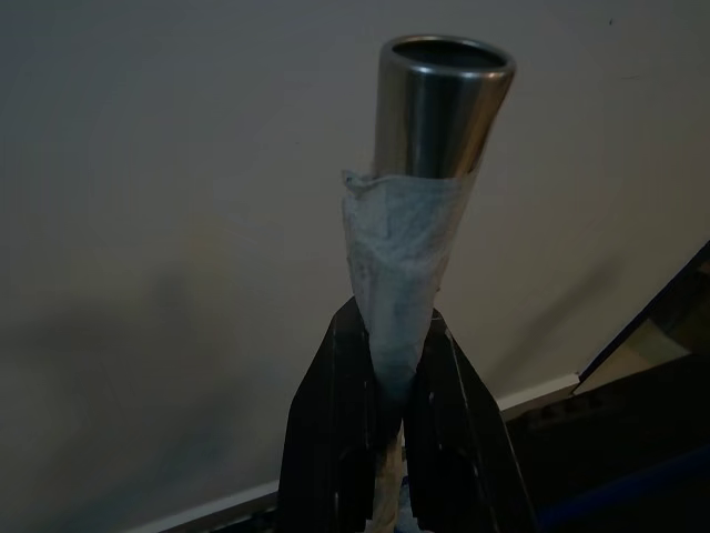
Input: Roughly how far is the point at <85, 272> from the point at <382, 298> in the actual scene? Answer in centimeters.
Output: Somewhere around 24.2 cm.
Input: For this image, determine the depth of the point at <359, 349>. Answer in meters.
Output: The point at <359, 349> sits about 0.076 m away.
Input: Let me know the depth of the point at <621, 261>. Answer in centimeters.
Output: Depth: 49.9 cm.
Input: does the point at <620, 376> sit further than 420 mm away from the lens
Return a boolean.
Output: true
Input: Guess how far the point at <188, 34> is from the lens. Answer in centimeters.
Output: The depth is 18.4 cm.
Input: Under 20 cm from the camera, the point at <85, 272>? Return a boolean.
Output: false
